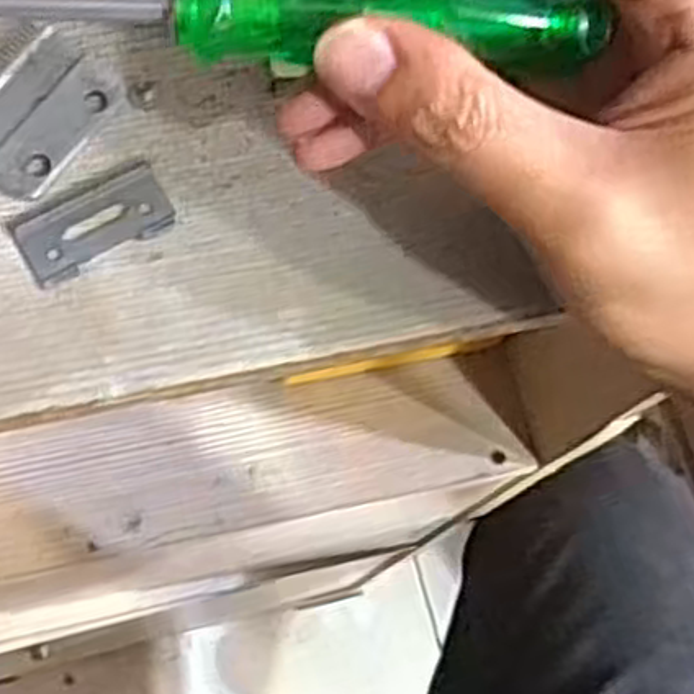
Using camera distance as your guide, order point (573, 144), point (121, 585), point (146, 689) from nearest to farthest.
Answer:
1. point (573, 144)
2. point (121, 585)
3. point (146, 689)

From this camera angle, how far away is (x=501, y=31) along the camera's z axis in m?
0.25

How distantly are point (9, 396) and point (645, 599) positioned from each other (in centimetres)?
45.0

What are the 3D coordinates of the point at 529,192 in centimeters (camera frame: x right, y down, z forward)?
(3.8, -3.3, 24.2)

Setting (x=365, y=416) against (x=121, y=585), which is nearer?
(x=365, y=416)

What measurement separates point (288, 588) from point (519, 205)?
964mm

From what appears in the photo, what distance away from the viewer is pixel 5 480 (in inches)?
21.09

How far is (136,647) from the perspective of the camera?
3.686 ft

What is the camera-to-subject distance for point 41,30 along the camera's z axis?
12.00 inches

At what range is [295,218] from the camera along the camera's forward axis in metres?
0.30

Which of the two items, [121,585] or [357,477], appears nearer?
[357,477]

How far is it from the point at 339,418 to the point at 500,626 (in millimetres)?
196

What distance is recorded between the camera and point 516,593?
2.266 feet

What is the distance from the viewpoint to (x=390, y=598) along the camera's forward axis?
1.19 meters

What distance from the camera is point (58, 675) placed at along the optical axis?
110.2cm

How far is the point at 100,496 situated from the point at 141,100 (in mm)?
283

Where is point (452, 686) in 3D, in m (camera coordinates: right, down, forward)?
(0.063, 0.209, 0.738)

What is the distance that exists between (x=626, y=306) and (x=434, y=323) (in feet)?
0.20

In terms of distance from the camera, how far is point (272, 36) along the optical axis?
0.24 m

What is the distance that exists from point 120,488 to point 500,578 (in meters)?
0.27

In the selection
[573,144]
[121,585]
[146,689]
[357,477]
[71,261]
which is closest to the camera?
[573,144]

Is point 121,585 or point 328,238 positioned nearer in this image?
point 328,238

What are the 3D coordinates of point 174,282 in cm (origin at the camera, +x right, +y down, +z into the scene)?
(-4.5, -1.7, 29.4)
